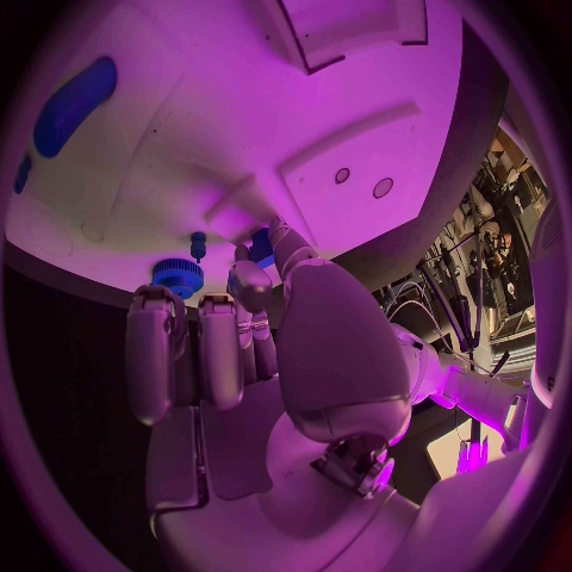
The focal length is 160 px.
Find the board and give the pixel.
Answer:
[237, 97]

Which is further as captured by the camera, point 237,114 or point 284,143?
point 284,143

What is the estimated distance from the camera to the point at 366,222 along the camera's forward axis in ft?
0.536

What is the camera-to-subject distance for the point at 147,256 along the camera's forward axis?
0.125m

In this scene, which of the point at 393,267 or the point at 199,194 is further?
the point at 393,267

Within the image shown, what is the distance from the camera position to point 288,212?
0.452 ft

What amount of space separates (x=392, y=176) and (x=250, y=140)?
121 mm

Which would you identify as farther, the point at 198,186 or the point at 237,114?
the point at 198,186

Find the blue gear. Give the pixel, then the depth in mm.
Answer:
(179,273), 147 mm

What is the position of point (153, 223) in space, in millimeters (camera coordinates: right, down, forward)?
(-103, -40, 100)

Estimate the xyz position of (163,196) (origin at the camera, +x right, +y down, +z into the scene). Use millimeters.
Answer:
(-81, -50, 86)

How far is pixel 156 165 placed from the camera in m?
0.068

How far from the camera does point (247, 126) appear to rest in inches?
2.83

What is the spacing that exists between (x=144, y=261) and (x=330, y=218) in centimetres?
19.1

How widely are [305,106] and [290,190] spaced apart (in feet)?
0.157

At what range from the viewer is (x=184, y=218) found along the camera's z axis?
11.0 cm

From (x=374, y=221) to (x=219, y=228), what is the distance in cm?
16.6

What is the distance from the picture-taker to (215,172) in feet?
0.291

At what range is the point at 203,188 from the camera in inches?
3.75
